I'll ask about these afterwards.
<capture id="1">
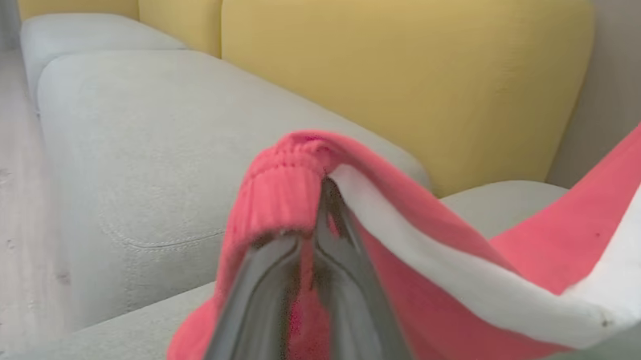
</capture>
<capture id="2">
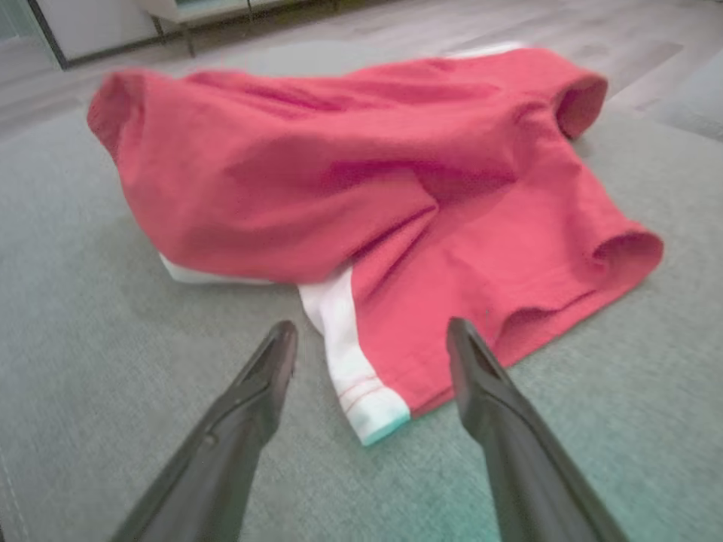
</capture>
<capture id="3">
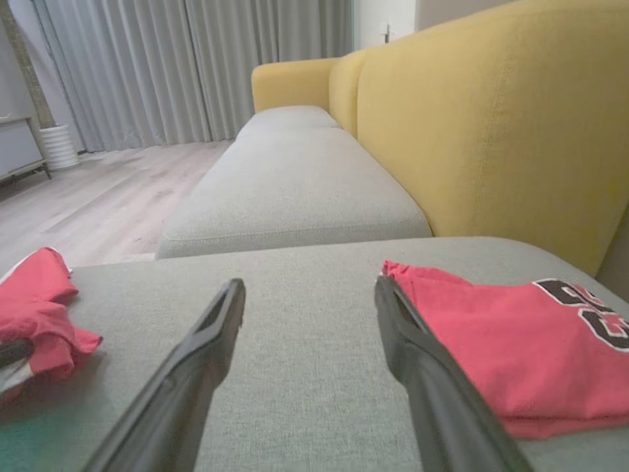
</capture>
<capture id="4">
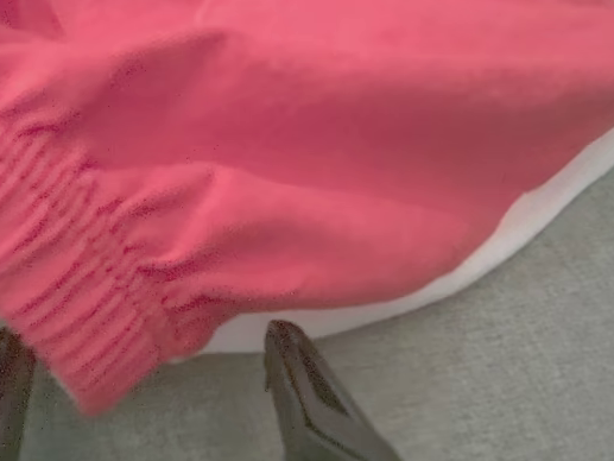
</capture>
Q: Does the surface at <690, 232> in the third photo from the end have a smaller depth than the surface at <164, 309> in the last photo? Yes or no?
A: No.
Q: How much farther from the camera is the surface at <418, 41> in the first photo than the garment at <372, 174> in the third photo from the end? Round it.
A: 57 cm.
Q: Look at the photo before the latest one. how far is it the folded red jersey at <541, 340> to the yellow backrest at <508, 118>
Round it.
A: 38 cm.
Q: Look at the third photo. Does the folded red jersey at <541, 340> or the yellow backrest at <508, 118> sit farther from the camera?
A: The yellow backrest.
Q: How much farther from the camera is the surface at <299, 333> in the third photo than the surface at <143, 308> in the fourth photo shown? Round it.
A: 20 cm.
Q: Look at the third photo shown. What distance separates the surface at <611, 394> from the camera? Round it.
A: 21 cm.
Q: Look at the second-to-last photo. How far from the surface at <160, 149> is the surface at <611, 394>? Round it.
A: 385 cm.
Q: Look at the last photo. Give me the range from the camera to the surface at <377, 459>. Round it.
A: 8 cm.
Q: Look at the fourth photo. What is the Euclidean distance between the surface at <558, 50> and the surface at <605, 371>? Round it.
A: 10 cm.
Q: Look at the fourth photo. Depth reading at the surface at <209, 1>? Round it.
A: 19 cm.
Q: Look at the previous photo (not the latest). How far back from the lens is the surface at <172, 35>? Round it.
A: 325 cm.
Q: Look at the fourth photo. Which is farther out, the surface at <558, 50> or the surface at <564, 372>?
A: The surface at <558, 50>.
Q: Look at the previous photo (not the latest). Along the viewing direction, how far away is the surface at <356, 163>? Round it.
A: 89 cm.
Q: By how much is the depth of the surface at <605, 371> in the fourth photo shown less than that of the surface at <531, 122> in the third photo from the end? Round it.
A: 3 cm.
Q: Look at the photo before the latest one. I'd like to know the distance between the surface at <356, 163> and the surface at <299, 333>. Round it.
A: 68 cm.
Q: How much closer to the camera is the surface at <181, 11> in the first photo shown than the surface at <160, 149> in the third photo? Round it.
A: 175 cm.
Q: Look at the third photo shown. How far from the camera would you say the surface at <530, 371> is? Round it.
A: 21 cm.
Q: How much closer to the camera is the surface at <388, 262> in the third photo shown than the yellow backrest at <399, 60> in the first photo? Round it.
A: 45 cm.
